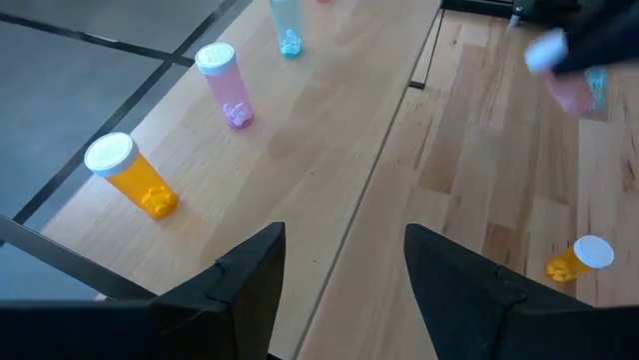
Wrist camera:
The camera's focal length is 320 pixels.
For the orange bottle at (116, 161) versus the pink bottle at (216, 61) in the camera frame, the vertical direction is down.
Carrying the orange bottle at (116, 161) to the pink bottle at (216, 61) means a horizontal move to the right in the frame.
